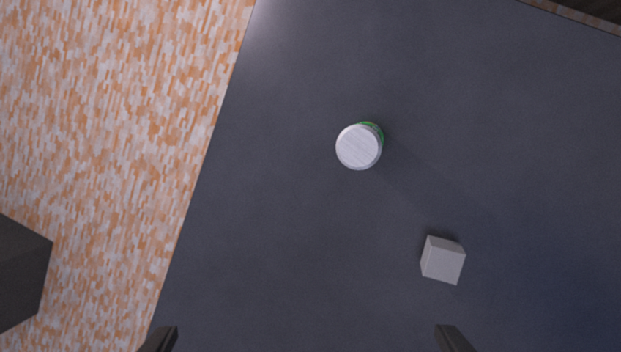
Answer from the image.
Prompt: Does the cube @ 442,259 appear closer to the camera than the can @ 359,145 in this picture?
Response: no

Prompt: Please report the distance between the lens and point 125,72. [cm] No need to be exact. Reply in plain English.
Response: The distance from the camera to point 125,72 is 134 cm.

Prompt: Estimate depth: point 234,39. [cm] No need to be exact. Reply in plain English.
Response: The depth of point 234,39 is 122 cm.

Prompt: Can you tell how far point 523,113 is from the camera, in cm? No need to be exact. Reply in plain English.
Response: Point 523,113 appears at a camera distance of 47 cm.

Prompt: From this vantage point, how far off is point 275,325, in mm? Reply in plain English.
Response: Point 275,325 lies at roughly 615 mm from the camera.

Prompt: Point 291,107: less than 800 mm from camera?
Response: yes

